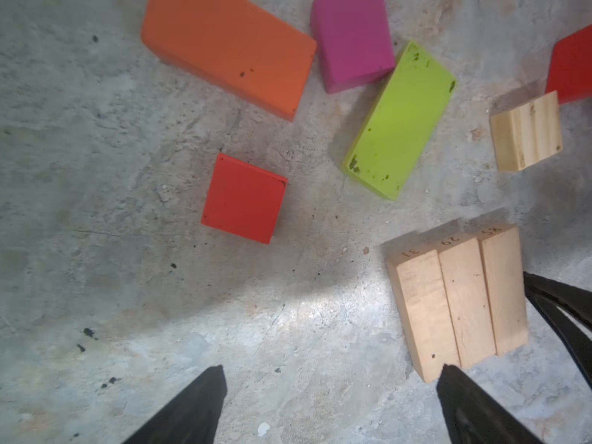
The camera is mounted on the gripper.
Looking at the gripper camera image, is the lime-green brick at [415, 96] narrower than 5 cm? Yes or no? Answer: Yes.
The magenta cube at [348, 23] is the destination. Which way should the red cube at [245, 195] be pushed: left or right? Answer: Right.
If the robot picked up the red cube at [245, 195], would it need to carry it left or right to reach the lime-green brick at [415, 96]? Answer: Right.
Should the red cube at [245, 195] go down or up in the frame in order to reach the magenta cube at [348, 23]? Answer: Up.
